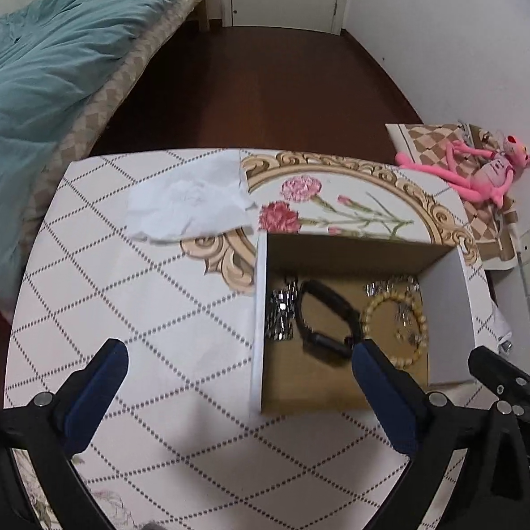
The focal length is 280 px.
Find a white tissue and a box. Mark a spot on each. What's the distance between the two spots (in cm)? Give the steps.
White tissue: pixel (200, 198), depth ≈ 27.1 cm
Box: pixel (289, 382), depth ≈ 20.6 cm
Gap in the image plane ≈ 18.1 cm
Depth gap = 27.1 − 20.6 = 6.5 cm
Straight-line distance = √(gap in the image plane² + depth gap²) = √(18.1² + 6.5²) = 19.2 cm
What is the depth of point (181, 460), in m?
0.18
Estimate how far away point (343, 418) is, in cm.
19.2
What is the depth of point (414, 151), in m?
0.62
